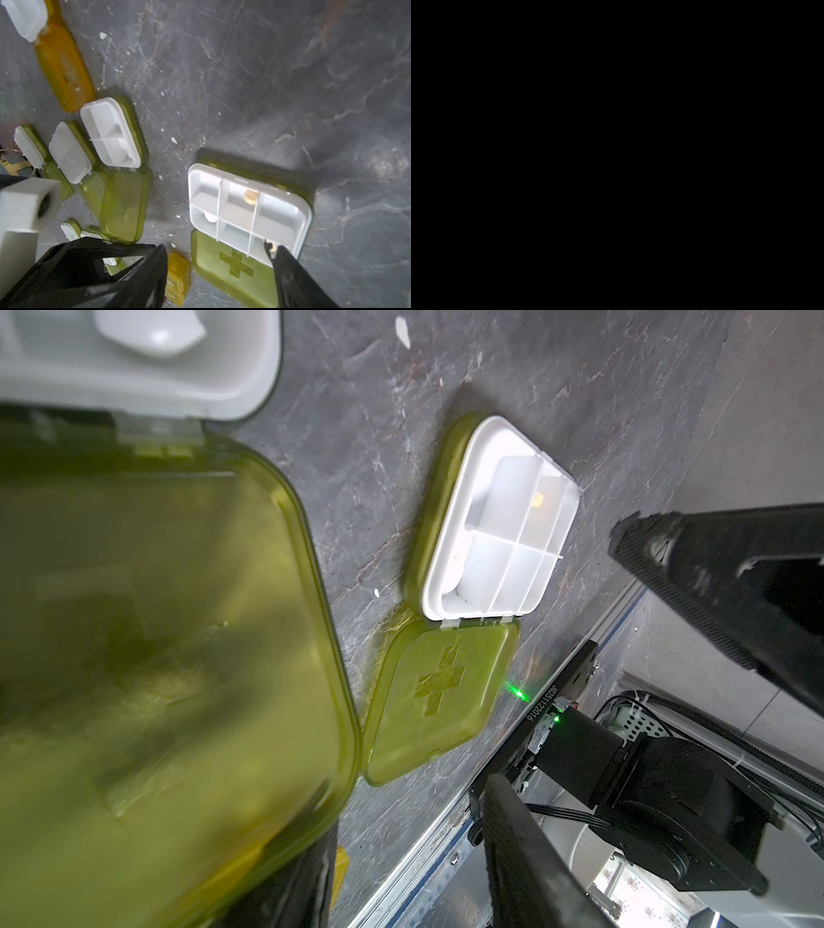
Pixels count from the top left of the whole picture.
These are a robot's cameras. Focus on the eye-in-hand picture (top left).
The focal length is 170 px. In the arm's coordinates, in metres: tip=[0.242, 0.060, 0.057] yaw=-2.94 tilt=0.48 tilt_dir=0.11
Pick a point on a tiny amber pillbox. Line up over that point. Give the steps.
Tiny amber pillbox: at (178, 277)
Going straight down, the gripper lands at: (249, 207)
Gap right in the image ≈ -0.083 m
Gap up in the image ≈ -0.132 m
Image right, in the arm's axes = (cos(yaw), sin(yaw)) = (cos(-2.94), sin(-2.94)) = (-0.980, -0.200)
Image up, in the arm's axes = (-sin(yaw), cos(yaw)) = (0.200, -0.980)
Move = gap right · image right + gap up · image up = -0.083 · (-0.980, -0.200) + (-0.132) · (0.200, -0.980) = (0.055, 0.146) m
Goal = tip + move = (0.242, 0.060) + (0.055, 0.146) = (0.297, 0.206) m
Length of the move = √(0.055² + 0.146²) = 0.156 m
Lined up before the move (within 0.02 m)? 0.156 ≥ 0.02, so no
